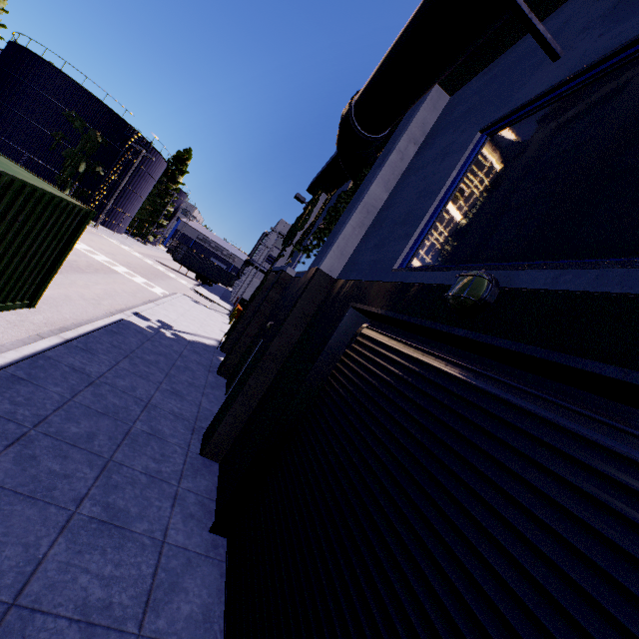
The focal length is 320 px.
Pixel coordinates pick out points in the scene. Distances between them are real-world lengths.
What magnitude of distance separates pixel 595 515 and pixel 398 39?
6.89m

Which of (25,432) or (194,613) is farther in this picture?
(25,432)

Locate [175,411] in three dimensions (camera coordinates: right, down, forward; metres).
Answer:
(-3.70, 2.37, 8.20)

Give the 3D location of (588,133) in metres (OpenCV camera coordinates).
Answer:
(2.58, -1.78, 3.06)

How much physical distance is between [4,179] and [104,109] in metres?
42.9

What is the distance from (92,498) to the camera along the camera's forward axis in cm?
458

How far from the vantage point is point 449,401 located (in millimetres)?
2904

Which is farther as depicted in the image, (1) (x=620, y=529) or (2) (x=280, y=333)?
(2) (x=280, y=333)

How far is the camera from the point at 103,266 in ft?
67.2

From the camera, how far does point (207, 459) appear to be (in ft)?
23.2

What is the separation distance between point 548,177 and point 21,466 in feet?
24.2

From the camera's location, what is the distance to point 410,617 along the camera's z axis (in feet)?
7.14

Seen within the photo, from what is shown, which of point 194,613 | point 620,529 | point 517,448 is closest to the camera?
point 620,529

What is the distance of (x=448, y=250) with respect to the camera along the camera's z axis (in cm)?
407

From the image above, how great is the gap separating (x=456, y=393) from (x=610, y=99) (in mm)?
3185

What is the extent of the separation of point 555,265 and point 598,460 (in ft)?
4.47

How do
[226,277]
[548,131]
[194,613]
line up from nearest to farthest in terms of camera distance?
[548,131], [194,613], [226,277]

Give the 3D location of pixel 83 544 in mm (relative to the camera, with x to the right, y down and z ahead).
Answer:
(-2910, 2775, 3938)

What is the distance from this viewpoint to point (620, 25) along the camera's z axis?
3.34m

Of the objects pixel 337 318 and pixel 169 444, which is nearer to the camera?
pixel 337 318

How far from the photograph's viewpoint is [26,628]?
297 centimetres

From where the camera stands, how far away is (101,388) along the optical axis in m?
7.23

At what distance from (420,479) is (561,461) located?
3.64 feet
